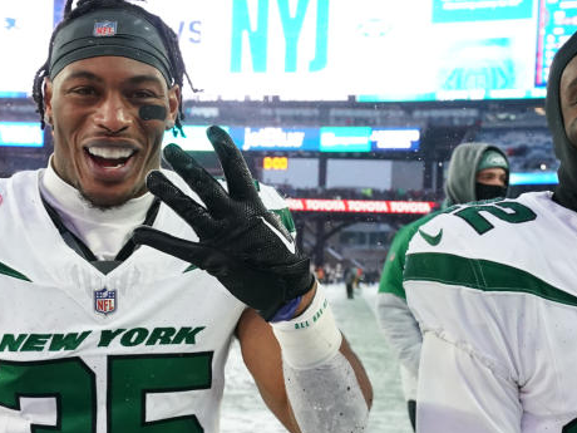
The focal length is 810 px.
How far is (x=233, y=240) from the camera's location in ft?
4.78

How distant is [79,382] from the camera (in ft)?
5.45

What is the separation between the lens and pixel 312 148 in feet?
112

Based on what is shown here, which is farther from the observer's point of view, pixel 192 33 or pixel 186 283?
pixel 192 33

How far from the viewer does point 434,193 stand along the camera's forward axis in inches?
1384

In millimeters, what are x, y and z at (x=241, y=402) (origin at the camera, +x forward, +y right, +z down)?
(7435, -436, 1728)

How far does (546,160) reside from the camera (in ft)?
120

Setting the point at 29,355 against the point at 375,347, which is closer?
the point at 29,355

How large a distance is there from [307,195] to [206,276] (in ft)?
115

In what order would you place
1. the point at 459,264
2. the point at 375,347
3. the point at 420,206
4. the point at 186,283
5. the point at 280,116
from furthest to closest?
1. the point at 280,116
2. the point at 420,206
3. the point at 375,347
4. the point at 186,283
5. the point at 459,264

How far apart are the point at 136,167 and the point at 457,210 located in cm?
73

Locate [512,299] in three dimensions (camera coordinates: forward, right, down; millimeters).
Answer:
(1424, 401, 148)

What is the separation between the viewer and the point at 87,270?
176 cm

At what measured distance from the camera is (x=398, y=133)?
110ft

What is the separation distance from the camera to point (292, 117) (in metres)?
49.9

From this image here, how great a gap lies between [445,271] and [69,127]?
926 mm

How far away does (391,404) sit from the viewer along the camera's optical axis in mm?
7561

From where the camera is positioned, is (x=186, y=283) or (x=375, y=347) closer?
(x=186, y=283)

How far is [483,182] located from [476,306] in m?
2.35

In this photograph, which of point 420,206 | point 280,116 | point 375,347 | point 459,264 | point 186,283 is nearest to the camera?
point 459,264

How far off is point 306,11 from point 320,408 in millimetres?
32858

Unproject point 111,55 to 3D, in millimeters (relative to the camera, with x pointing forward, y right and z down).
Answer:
(1892, -408, -369)

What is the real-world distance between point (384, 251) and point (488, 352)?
55.4 metres
